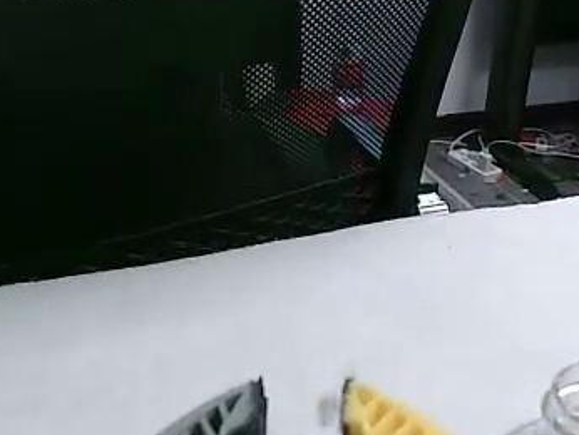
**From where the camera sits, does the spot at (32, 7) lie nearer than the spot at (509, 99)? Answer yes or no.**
Yes

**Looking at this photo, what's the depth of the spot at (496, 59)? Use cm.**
237.9

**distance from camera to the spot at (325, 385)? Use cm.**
31.3

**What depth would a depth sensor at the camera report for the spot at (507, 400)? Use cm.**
30.0

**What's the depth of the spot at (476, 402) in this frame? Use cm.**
30.0

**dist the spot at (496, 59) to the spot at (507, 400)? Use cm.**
223.1

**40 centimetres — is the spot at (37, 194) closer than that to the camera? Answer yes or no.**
No

